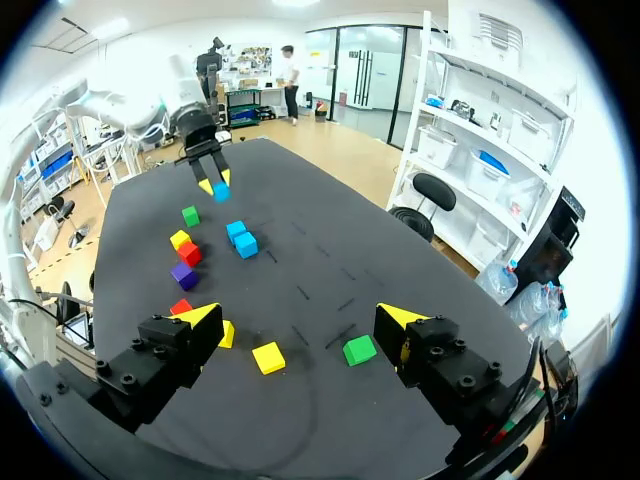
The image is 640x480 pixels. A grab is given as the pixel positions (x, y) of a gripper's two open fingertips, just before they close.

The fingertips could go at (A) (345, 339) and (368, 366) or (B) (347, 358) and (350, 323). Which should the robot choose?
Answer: A

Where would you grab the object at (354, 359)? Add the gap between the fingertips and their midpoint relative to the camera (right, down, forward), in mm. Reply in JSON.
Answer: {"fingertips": [[335, 360], [377, 346]], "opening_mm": 63, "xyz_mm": [68, 160, 242]}

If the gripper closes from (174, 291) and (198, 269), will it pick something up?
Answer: Yes

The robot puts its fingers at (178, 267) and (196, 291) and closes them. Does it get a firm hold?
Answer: Yes

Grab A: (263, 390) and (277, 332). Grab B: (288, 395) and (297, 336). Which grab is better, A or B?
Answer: A

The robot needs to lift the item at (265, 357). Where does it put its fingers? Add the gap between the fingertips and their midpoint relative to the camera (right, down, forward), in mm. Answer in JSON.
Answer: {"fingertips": [[251, 367], [288, 353]], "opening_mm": 52, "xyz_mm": [-45, 162, 229]}

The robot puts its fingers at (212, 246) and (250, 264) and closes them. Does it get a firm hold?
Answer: No

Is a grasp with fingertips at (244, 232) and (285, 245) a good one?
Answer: No

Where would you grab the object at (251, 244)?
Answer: [[224, 234], [261, 250]]

